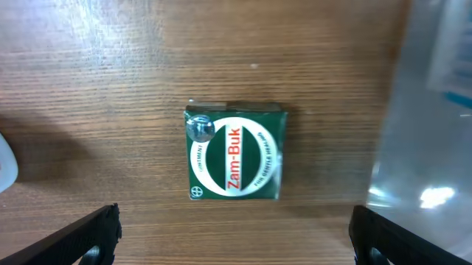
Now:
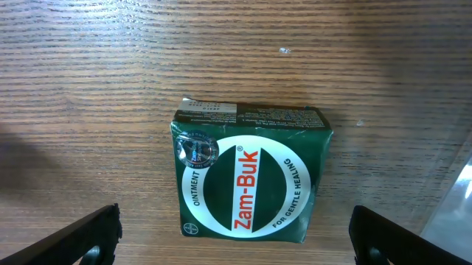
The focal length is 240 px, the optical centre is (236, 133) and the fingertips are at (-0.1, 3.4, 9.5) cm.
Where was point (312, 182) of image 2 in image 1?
[277, 148]
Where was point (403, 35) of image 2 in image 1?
[326, 54]
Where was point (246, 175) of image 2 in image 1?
[233, 146]
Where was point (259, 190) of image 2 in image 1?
[242, 156]
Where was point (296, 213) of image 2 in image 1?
[270, 173]
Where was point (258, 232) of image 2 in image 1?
[245, 191]
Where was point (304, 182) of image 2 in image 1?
[272, 149]
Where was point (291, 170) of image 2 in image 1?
[262, 140]
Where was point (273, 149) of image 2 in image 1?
[250, 126]
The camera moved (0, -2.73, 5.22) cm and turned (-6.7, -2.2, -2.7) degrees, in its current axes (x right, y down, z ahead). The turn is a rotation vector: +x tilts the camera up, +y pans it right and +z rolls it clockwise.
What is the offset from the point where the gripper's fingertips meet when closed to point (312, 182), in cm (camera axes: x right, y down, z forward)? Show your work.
In image 1: (277, 148)
Lens distortion: small
With the camera's turn undone = (277, 148) rotated by (6.7, 2.2, 2.7) degrees = (286, 122)
Parallax in y = 122 - 182 = -60 px
Pixels from centre = 122 - 133 = -11 px
Depth = (focal length * move down - pixels from centre * move ahead) / parallax = (240 * (-2.73) - (-11) * 5.22) / (-60) = (-655.2 - (-57.42)) / (-60) = -597.78 / (-60) = 10.0 cm
Right of the camera = (x - centre x) * depth / focal length = (312 - 236) * 10.0 / 240 = 3.2 cm
Down from the camera = (y - centre y) * depth / focal length = (182 - 133) * 10.0 / 240 = 2.0 cm
From the fingertips = (right, down, depth) - fingertips = (3.2, 2.0, 10.0) - (-0.1, 3.4, 9.5) = (3.3, -1.4, 0.5) cm
Between the fingers? maybe
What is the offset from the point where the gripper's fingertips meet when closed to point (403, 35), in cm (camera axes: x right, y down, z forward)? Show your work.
In image 1: (326, 54)
Lens distortion: small
With the camera's turn undone = (326, 54) rotated by (6.7, 2.2, 2.7) degrees = (346, 25)
Parallax in x = 346 - 403 = -57 px
Pixels from centre = 346 - 236 = 110 px
Depth = (focal length * move right - pixels from centre * move ahead) / parallax = (240 * 0 - 110 * 5.22) / (-57) = (0 - 574.2) / (-57) = -574.2 / (-57) = 10.1 cm
Right of the camera = (x - centre x) * depth / focal length = (403 - 236) * 10.1 / 240 = 7.0 cm
Down from the camera = (y - centre y) * depth / focal length = (35 - 133) * 10.1 / 240 = -4.1 cm
From the fingertips = (right, down, depth) - fingertips = (7.0, -4.1, 10.1) - (-0.1, 3.4, 9.5) = (7.1, -7.5, 0.6) cm
Between the fingers? no
